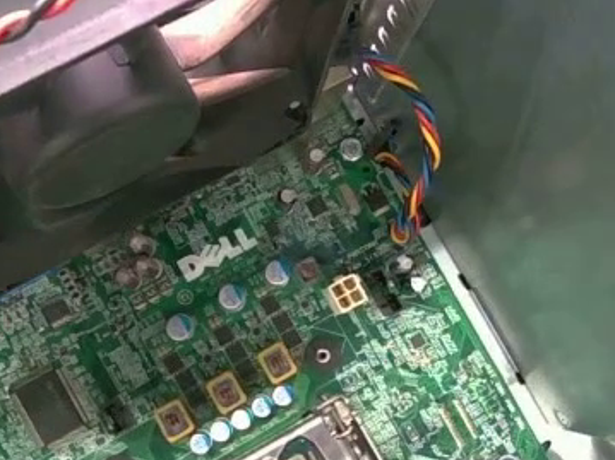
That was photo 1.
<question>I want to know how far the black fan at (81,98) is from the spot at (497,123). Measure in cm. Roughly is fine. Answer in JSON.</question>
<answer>{"estimate_cm": 10}</answer>
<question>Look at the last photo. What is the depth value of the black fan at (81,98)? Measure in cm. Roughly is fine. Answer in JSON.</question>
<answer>{"estimate_cm": 11}</answer>
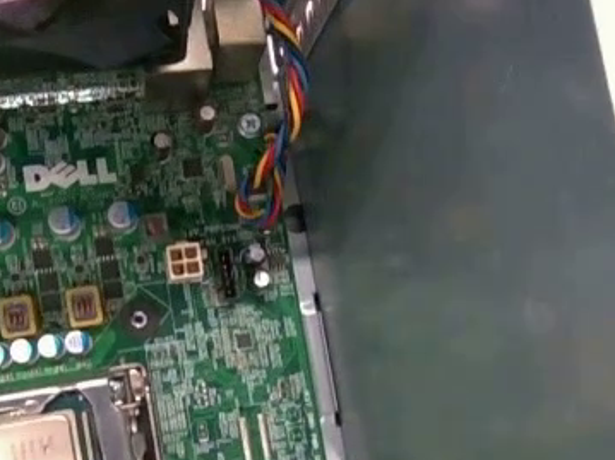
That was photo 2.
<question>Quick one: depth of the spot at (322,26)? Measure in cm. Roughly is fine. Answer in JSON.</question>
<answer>{"estimate_cm": 18}</answer>
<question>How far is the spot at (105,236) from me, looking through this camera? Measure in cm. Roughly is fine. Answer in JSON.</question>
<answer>{"estimate_cm": 20}</answer>
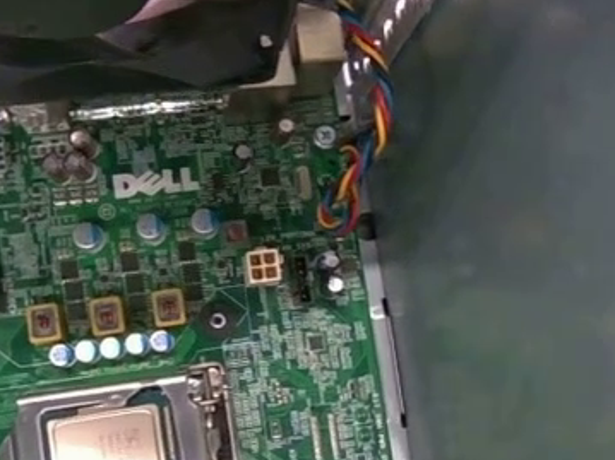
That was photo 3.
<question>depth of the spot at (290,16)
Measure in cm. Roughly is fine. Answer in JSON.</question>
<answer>{"estimate_cm": 14}</answer>
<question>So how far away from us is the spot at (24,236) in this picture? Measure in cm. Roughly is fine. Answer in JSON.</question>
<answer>{"estimate_cm": 21}</answer>
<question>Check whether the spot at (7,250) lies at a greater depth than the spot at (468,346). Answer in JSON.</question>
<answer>{"estimate": true}</answer>
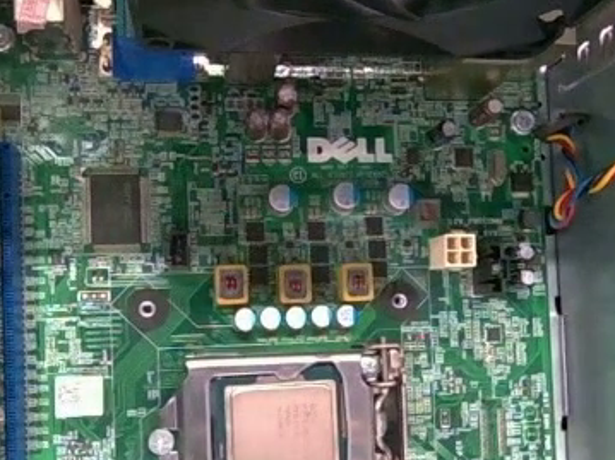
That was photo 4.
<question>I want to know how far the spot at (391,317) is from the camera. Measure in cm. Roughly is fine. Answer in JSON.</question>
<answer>{"estimate_cm": 21}</answer>
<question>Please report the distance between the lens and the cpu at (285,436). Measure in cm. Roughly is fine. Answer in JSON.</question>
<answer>{"estimate_cm": 19}</answer>
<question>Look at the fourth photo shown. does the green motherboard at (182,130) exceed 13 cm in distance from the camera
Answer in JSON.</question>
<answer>{"estimate": true}</answer>
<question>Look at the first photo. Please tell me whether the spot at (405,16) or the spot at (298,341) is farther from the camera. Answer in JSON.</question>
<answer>{"estimate": "spot at (298,341)"}</answer>
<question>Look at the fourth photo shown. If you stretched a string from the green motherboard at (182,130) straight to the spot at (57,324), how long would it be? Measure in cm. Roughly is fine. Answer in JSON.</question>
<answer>{"estimate_cm": 7}</answer>
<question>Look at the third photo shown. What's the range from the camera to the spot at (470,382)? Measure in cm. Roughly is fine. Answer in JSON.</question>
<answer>{"estimate_cm": 17}</answer>
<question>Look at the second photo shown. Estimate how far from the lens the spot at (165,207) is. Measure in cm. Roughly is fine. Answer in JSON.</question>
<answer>{"estimate_cm": 21}</answer>
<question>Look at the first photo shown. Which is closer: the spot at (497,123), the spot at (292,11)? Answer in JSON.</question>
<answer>{"estimate": "spot at (292,11)"}</answer>
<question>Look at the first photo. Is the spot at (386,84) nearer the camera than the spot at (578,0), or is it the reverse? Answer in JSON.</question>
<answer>{"estimate": "spot at (578,0)"}</answer>
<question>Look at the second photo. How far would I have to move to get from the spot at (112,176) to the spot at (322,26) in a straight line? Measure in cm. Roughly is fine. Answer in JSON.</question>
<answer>{"estimate_cm": 8}</answer>
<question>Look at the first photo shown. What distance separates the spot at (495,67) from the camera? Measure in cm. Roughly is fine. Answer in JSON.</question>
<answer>{"estimate_cm": 16}</answer>
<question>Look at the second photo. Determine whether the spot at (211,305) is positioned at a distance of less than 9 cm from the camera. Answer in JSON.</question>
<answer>{"estimate": false}</answer>
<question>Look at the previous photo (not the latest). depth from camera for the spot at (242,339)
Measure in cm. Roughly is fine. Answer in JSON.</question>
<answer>{"estimate_cm": 21}</answer>
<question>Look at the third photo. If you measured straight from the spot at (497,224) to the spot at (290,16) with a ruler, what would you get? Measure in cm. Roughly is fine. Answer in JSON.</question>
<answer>{"estimate_cm": 6}</answer>
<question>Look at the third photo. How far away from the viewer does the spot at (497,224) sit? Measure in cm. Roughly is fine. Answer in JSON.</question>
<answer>{"estimate_cm": 15}</answer>
